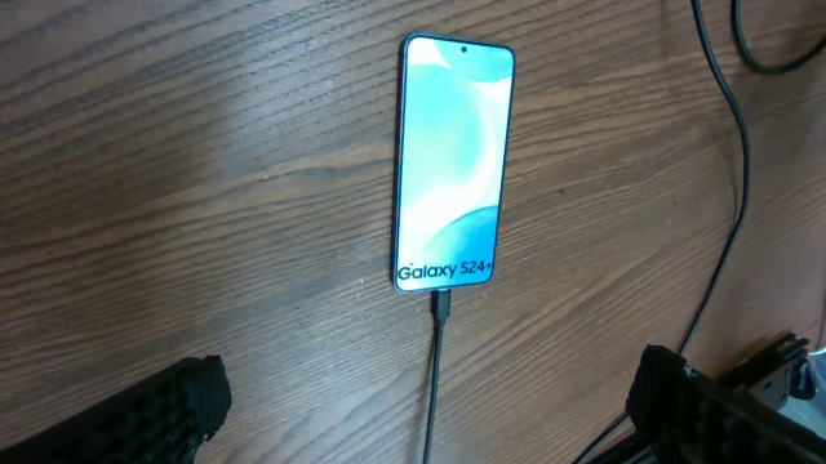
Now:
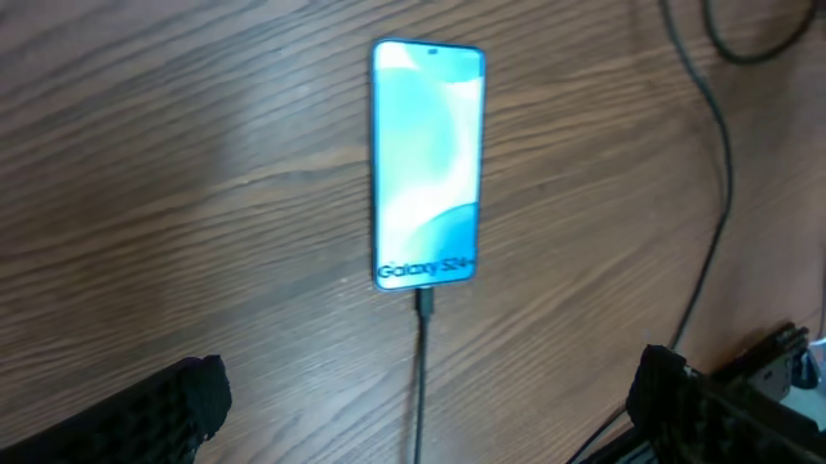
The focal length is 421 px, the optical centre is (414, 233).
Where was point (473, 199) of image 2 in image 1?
[494, 201]
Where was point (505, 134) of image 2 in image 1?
[530, 137]
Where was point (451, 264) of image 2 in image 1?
[469, 267]
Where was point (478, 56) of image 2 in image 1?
[508, 55]
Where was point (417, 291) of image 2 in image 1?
[434, 294]
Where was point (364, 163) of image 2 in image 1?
[389, 160]
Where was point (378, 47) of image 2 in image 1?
[411, 42]
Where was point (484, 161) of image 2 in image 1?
[508, 164]
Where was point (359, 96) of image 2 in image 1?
[387, 91]
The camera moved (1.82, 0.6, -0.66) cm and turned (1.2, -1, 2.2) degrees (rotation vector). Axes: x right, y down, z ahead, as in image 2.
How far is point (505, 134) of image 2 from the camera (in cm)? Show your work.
In image 1: (530, 137)
Lens distortion: small
Without the rotation = (530, 137) rotated by (-1.2, 1, -2.2) degrees = (534, 141)
Disparity in x = 534 - 505 = 29 px
Pixels from centre = 534 - 414 = 120 px
Depth = (focal length * move right - pixels from centre * move ahead) / disparity = (421 * 1.82 - 120 * (-0.66)) / 29 = (766.22 - (-79.2)) / 29 = 845.42 / 29 = 29.2 cm
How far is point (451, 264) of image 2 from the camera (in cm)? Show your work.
In image 1: (469, 267)
Lens distortion: small
Without the rotation = (469, 267) rotated by (-1.2, 1, -2.2) degrees = (478, 274)
Disparity in x = 478 - 451 = 27 px
Pixels from centre = 478 - 414 = 64 px
Depth = (focal length * move right - pixels from centre * move ahead) / disparity = (421 * 1.82 - 64 * (-0.66)) / 27 = (766.22 - (-42.24)) / 27 = 808.46 / 27 = 29.9 cm
